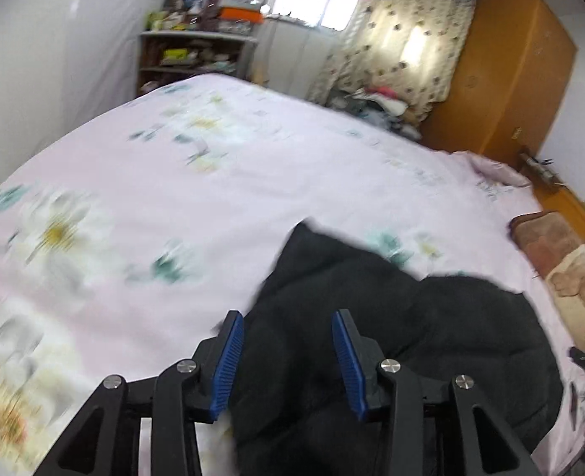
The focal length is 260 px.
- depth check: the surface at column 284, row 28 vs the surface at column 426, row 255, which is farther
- the surface at column 284, row 28
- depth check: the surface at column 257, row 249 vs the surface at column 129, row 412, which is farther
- the surface at column 257, row 249
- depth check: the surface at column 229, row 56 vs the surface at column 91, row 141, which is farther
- the surface at column 229, row 56
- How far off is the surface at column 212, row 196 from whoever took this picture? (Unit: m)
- 0.327 m
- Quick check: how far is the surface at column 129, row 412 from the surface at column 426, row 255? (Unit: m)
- 0.474 m
